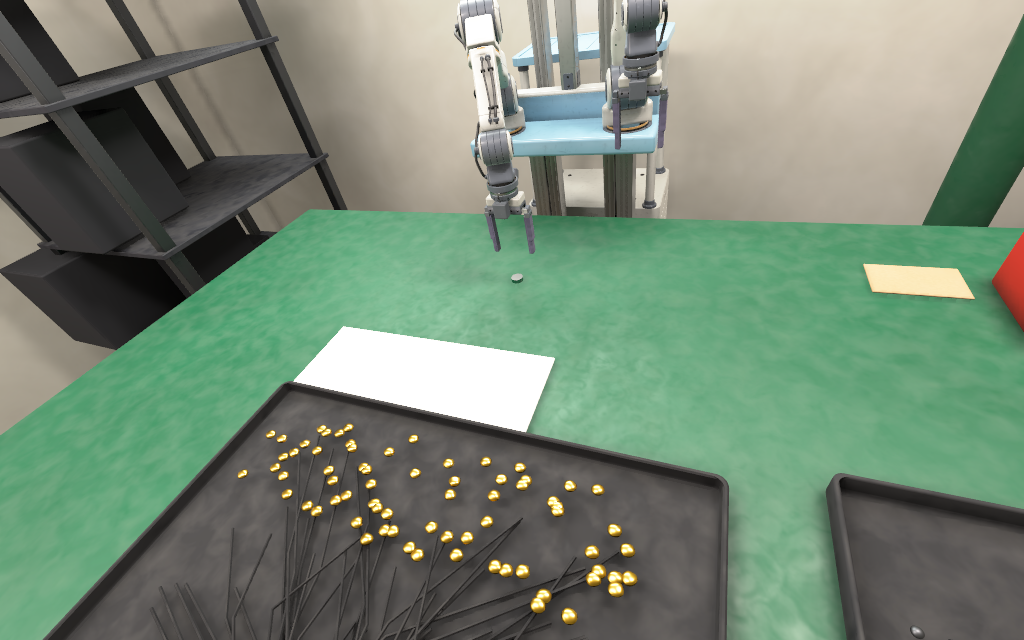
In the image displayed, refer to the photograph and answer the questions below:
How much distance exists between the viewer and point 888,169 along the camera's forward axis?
1.693 meters

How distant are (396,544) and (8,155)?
1.614m

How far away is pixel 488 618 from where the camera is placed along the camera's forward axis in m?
0.554

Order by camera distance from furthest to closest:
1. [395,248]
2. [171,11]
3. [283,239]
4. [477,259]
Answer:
[171,11] > [283,239] > [395,248] > [477,259]

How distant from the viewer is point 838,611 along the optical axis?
0.521 m

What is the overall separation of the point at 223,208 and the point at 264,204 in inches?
63.16

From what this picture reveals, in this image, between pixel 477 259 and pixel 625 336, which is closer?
pixel 625 336

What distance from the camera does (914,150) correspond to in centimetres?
162.7

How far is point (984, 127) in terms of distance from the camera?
1.042 meters

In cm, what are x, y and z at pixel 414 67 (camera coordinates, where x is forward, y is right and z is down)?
(208.1, -45.9, -118.7)

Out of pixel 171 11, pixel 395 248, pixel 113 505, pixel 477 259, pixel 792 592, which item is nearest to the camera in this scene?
pixel 792 592

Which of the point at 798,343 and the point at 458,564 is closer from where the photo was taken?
the point at 458,564

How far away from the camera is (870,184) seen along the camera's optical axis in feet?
5.729

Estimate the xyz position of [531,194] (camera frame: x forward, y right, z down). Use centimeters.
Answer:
(230.6, 10.2, -65.4)

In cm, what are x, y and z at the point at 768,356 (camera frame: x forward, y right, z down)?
(82.2, 47.7, 6.8)

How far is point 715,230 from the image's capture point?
116.4 centimetres

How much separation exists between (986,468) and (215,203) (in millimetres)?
2206

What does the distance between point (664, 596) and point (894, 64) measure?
1886mm

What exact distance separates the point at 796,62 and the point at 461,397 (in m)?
1.705

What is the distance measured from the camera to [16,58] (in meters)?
1.076

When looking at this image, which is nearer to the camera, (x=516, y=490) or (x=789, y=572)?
(x=789, y=572)

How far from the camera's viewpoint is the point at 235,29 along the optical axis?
2280 mm

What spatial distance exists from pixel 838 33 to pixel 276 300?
2.006 metres
